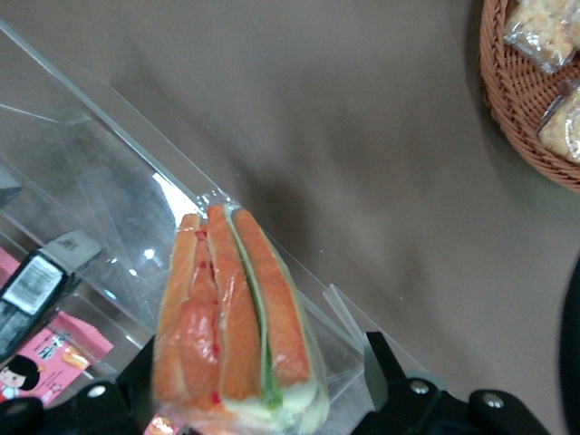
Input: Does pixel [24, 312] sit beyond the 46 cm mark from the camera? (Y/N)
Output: N
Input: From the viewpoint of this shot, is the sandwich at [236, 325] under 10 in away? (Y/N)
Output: Y
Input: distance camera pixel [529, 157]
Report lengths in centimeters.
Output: ~30.7 cm
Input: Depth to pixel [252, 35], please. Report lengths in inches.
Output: ~12.9 in
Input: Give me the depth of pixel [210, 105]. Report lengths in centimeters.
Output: ~33.2 cm
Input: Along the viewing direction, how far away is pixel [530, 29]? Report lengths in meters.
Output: ~0.305 m
